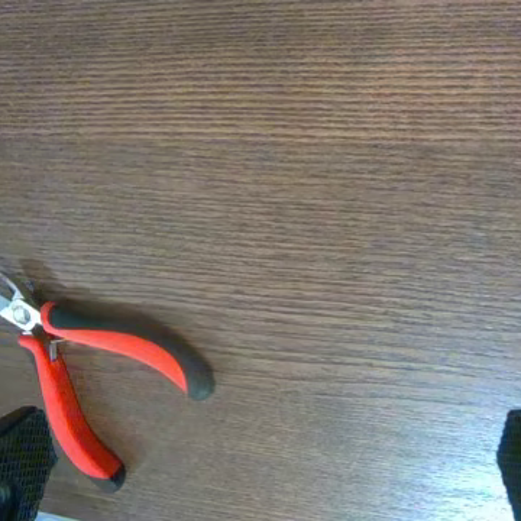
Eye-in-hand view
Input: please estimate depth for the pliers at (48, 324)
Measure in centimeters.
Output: Roughly 20.3 cm
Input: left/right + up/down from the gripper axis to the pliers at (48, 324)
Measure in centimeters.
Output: Left by 9.7 cm / down by 3.9 cm
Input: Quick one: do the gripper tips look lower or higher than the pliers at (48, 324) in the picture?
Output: Lower
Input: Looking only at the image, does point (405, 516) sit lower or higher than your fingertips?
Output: Lower
